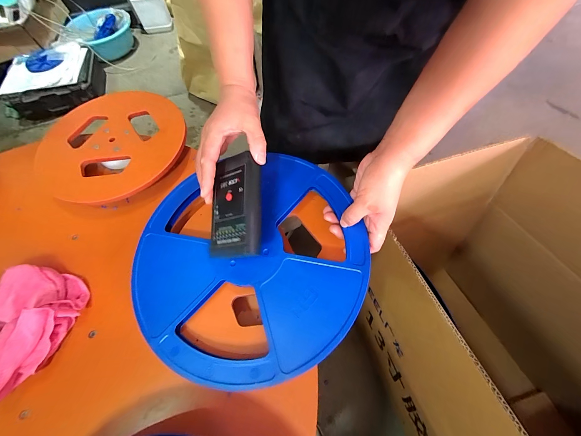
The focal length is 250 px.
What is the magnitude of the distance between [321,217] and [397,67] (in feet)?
0.997

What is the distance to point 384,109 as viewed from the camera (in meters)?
0.516

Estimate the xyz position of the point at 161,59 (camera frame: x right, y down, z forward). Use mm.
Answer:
(-715, -882, 1393)

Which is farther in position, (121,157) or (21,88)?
(21,88)

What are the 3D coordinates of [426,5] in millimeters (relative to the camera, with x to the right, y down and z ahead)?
(189, -295, 348)

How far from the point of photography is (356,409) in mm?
711

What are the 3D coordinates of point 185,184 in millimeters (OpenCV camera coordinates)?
(-169, -55, 404)

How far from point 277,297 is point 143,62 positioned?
5.332 feet

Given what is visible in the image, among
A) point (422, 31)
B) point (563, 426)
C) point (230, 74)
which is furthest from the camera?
point (563, 426)

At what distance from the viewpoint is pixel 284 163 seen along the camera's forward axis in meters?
0.400

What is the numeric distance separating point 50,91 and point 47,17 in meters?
0.391

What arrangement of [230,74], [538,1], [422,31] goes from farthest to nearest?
1. [422,31]
2. [230,74]
3. [538,1]

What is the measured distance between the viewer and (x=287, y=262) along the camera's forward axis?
33.7cm

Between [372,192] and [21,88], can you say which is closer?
[372,192]

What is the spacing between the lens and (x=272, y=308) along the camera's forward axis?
0.316 metres

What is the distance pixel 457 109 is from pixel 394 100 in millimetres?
261

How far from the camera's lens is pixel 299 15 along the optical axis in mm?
403

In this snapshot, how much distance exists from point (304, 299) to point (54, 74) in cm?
154.0

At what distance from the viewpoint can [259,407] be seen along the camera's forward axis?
0.329m

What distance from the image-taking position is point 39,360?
33.0 centimetres

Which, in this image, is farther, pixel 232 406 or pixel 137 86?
pixel 137 86

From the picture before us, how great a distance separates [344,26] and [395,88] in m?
0.164

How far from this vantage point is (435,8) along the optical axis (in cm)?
34.9
